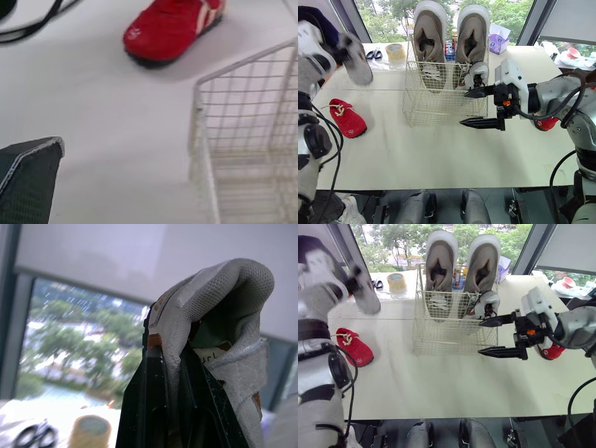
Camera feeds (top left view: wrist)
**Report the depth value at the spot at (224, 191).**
The range from the camera to the spot at (224, 191) is 330 mm.

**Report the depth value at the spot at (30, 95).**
The range from the camera to the spot at (30, 95) is 424 mm.

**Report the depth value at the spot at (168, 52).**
The range from the camera to the spot at (168, 52) is 443 mm.

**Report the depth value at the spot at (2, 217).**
The range from the camera to the spot at (2, 217) is 67 mm.

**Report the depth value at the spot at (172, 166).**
The range from the camera to the spot at (172, 166) is 352 mm.

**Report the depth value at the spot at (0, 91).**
The range from the camera to the spot at (0, 91) is 429 mm.

